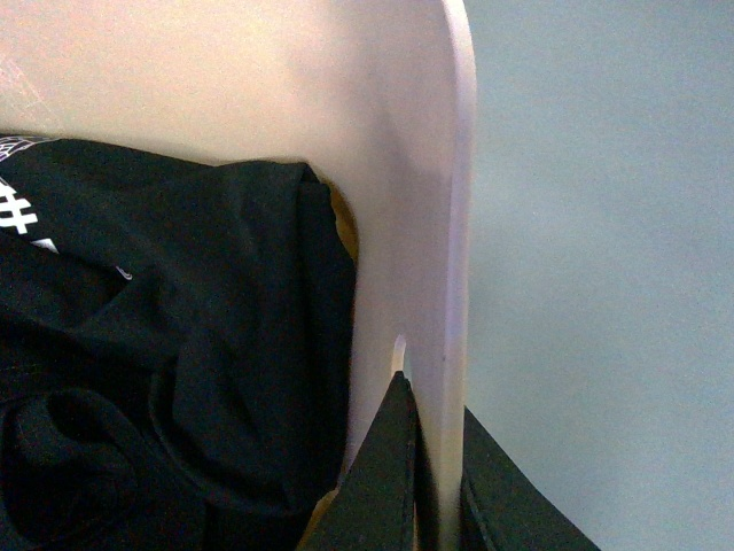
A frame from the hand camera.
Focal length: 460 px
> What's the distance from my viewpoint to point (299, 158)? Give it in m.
0.210 metres.
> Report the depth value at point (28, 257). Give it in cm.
21.4 centimetres.
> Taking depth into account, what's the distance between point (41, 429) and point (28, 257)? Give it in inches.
3.2 inches.
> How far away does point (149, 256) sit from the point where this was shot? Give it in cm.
19.9 centimetres.
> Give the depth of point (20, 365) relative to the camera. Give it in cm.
20.5 centimetres.
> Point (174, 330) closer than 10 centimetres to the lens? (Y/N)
N.
